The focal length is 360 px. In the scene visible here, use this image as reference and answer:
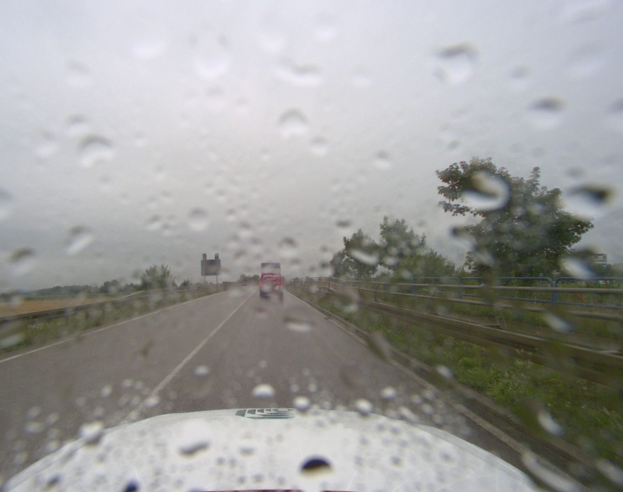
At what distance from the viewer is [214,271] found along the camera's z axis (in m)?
51.8

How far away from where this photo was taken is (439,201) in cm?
1649

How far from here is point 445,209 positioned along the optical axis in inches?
652

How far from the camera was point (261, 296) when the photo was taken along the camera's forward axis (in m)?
26.6

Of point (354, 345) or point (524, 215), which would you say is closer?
point (354, 345)

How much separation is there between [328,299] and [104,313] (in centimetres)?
1039

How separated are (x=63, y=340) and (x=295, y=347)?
583 centimetres

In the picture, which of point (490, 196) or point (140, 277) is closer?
point (490, 196)

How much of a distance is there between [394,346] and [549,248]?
12.5m

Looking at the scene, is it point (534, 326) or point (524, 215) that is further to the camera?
point (524, 215)

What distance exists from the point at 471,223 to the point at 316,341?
39.4 ft

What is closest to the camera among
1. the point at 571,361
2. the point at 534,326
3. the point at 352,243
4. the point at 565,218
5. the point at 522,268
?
the point at 571,361

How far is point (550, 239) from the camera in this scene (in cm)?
1453

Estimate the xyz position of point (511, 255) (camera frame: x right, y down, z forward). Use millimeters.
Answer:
(7562, 446, 15100)

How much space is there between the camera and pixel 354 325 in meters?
10.6

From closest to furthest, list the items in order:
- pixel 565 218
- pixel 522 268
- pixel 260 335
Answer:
pixel 260 335
pixel 565 218
pixel 522 268

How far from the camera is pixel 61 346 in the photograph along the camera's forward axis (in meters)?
7.03

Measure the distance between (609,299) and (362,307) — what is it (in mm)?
7665

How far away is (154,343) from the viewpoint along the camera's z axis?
25.2 ft

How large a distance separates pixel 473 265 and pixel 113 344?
14876 millimetres

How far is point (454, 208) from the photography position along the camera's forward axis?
1640 cm

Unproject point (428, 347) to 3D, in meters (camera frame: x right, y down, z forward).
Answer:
(2.01, 1.79, 6.51)

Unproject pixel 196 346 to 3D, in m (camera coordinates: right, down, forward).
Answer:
(-2.55, 2.18, 7.39)
